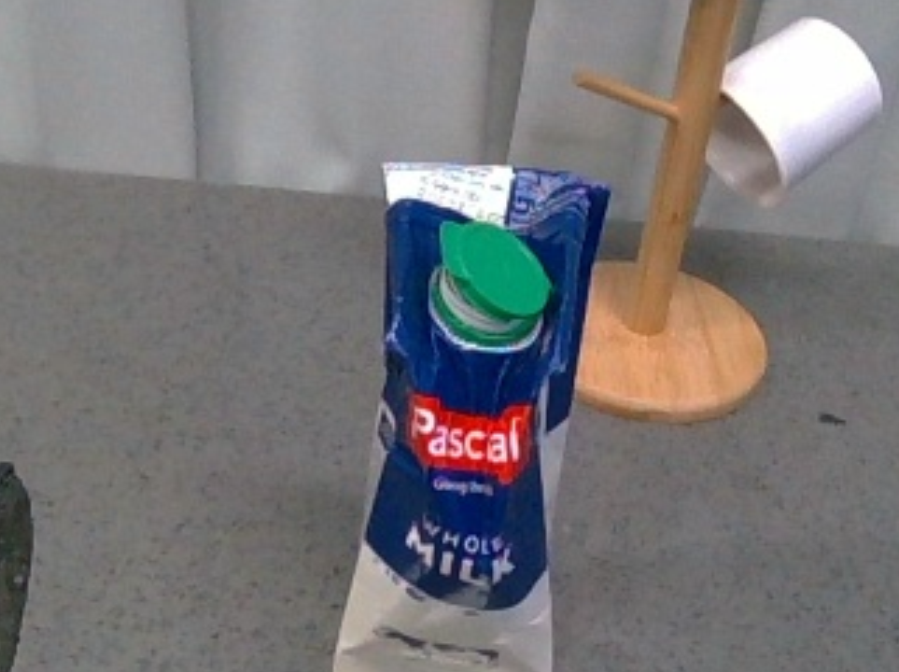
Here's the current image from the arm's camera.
To reach the horizontal middle of the picture, the wooden mug tree must slide left.
The move from the cup near (799, 91) to the wooden mug tree near (676, 354) in camera left/right, up/down and forward/back is 0.04 m to the left, 0.12 m down and 0.07 m forward.
